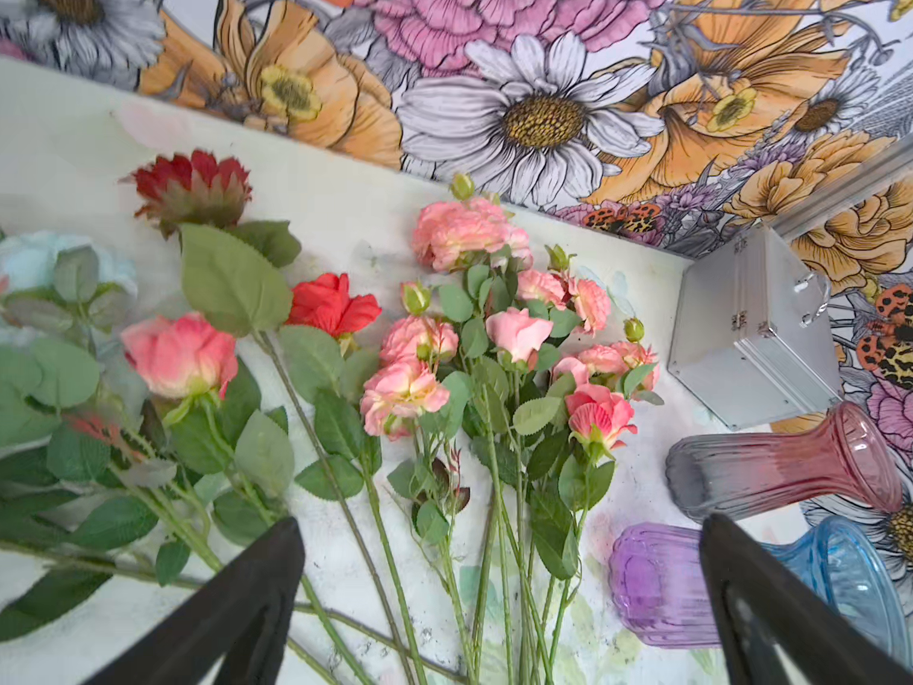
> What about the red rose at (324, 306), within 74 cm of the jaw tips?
yep
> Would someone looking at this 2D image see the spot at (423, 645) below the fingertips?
yep
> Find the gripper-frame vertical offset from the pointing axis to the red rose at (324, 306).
down 6.4 cm
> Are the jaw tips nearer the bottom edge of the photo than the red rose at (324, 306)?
yep
